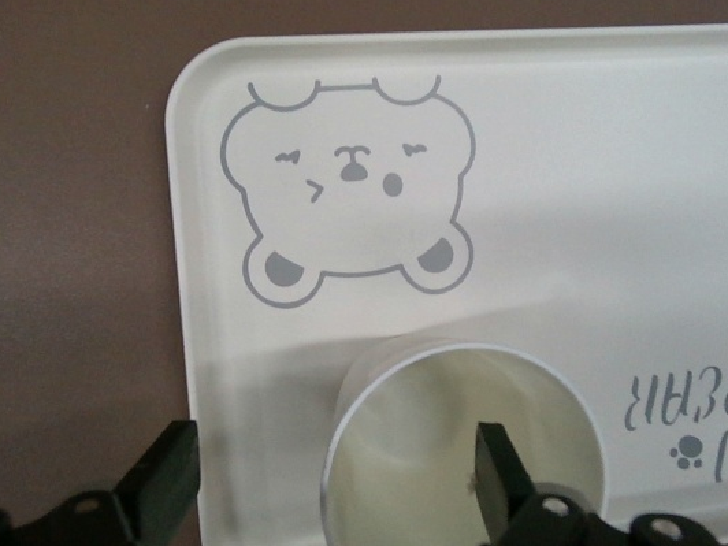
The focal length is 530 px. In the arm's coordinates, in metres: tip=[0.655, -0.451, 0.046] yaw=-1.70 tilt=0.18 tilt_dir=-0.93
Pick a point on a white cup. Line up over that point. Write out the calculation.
White cup: pixel (461, 471)
Spot straight below the gripper: (336, 456)
Offset right in the image ~ 0.049 m
Offset up in the image ~ -0.018 m
Image right, in the arm's axes = (cos(yaw), sin(yaw)) = (cos(-1.70), sin(-1.70)) = (-0.129, -0.992)
Image up, in the arm's axes = (-sin(yaw), cos(yaw)) = (0.992, -0.129)
Move = offset right * image right + offset up * image up = 0.049 * (-0.129, -0.992) + (-0.018) * (0.992, -0.129) = (-0.024, -0.046) m
Target = tip + move = (0.655, -0.451) + (-0.024, -0.046) = (0.631, -0.497) m
Distance to move = sqrt((-0.024)**2 + (-0.046)**2) = 0.052 m
Lined up before moving (within 0.02 m)? 0.052 >= 0.02, so no
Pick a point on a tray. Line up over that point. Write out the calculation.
Tray: pixel (612, 169)
Spot straight below the gripper: (336, 456)
Offset right in the image ~ 0.124 m
Offset up in the image ~ 0.101 m
Image right, in the arm's axes = (cos(yaw), sin(yaw)) = (cos(-1.70), sin(-1.70)) = (-0.129, -0.992)
Image up, in the arm's axes = (-sin(yaw), cos(yaw)) = (0.992, -0.129)
Move = offset right * image right + offset up * image up = 0.124 * (-0.129, -0.992) + 0.101 * (0.992, -0.129) = (0.084, -0.136) m
Target = tip + move = (0.655, -0.451) + (0.084, -0.136) = (0.739, -0.587) m
Distance to move = sqrt(0.084**2 + (-0.136)**2) = 0.160 m
Lined up before moving (within 0.02 m)? 0.160 >= 0.02, so no
